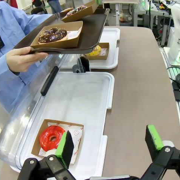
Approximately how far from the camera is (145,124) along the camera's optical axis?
42.8 centimetres

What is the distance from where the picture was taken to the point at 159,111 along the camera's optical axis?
46.2 cm

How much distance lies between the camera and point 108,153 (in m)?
0.37

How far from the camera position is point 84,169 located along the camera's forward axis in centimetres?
32.7

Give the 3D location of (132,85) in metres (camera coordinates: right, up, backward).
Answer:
(0.183, 0.019, -0.560)

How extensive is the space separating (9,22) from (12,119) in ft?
1.41

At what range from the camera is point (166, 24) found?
219.3 centimetres

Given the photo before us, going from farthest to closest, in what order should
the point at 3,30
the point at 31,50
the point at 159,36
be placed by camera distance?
the point at 159,36 > the point at 3,30 > the point at 31,50

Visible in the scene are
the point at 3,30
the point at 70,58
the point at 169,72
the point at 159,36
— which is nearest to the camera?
the point at 3,30

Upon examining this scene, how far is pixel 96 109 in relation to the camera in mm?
472

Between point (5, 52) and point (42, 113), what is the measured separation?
0.31 metres

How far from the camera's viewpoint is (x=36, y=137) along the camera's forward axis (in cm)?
38.5

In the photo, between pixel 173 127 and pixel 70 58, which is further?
pixel 70 58

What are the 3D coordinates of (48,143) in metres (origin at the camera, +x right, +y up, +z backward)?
(-0.123, -0.158, -0.370)

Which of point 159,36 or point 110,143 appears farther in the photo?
point 159,36

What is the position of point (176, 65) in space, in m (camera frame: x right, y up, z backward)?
(0.658, 0.192, -0.884)

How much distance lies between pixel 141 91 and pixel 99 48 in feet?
1.09

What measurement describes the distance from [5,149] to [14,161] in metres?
0.06

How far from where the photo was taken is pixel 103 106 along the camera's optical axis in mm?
478

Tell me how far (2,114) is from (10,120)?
145.4cm

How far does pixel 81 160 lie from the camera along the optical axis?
34.4 cm

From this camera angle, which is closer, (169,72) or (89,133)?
(89,133)

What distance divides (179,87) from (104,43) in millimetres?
545
